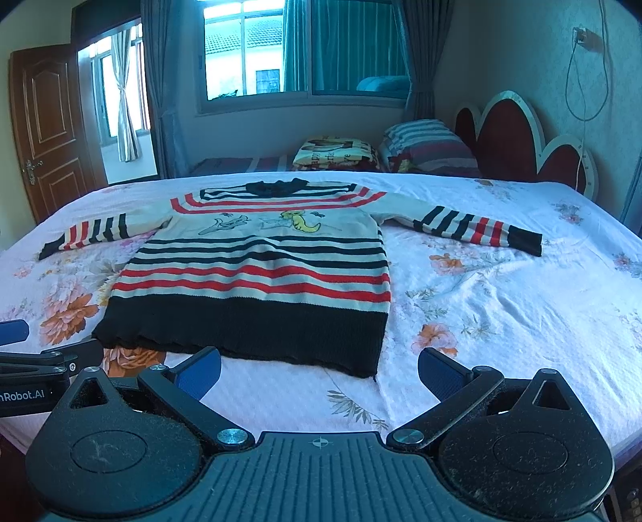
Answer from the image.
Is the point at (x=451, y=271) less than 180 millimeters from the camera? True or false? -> false
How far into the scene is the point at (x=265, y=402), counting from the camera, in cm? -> about 25.0 centimeters
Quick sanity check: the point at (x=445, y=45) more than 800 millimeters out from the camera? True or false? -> true
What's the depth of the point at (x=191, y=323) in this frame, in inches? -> about 12.8 inches
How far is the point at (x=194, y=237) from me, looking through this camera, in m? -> about 0.501 meters
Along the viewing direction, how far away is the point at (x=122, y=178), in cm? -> about 307.9 centimeters
